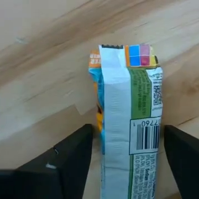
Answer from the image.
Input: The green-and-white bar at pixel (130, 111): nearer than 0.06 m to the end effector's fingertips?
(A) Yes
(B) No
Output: (A)
